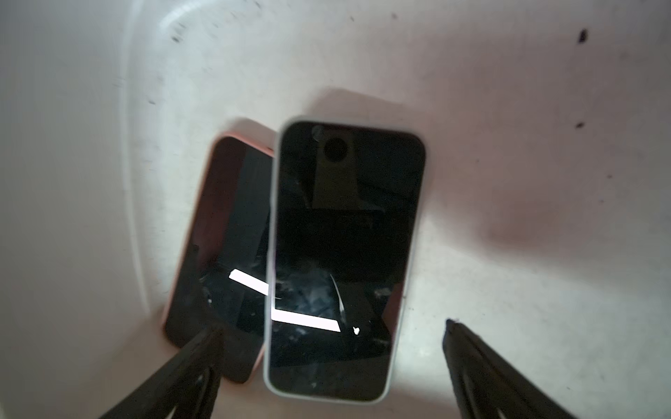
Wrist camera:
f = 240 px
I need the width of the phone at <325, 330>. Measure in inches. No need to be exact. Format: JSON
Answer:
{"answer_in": 3}
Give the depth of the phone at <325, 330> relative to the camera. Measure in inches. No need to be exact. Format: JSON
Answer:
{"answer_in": 6}
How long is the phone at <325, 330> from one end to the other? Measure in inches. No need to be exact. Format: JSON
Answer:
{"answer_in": 6}
